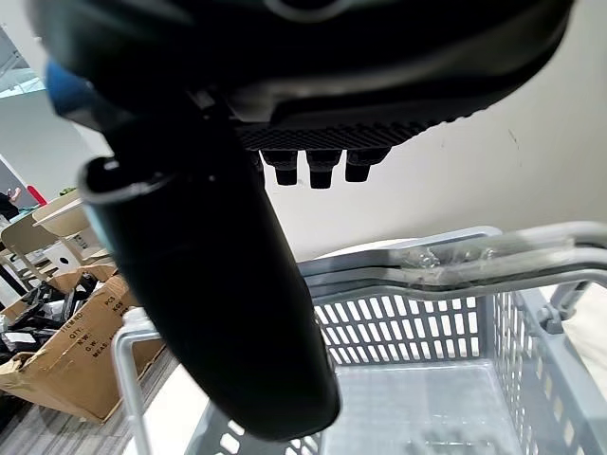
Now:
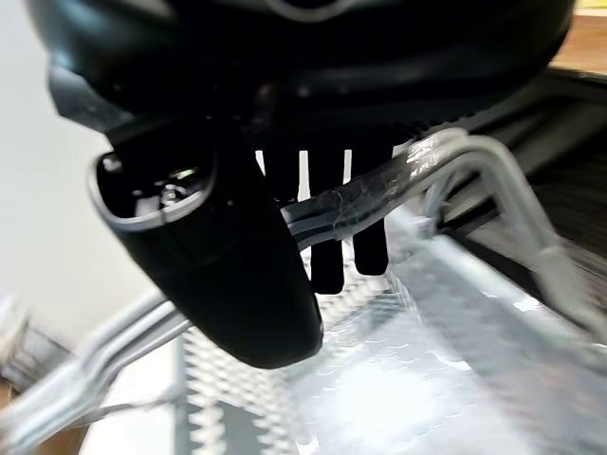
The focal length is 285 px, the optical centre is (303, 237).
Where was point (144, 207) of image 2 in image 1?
moved
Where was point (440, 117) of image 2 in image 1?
on the gripper
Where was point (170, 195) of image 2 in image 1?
moved
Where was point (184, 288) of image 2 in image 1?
on the gripper
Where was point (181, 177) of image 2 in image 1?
moved
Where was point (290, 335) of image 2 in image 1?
on the gripper
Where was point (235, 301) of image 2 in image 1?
on the gripper
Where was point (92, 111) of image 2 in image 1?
on the gripper
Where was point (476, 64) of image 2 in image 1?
on the gripper
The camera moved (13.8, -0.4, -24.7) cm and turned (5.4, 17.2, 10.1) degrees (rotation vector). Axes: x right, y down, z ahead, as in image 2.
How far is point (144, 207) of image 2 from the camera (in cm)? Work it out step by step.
Match in image 1: it moved, so can't triangulate
Estimated depth ≈ 5.0 cm
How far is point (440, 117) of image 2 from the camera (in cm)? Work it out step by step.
Match in image 1: it moves with the camera, so can't triangulate
Estimated depth ≈ 6.0 cm
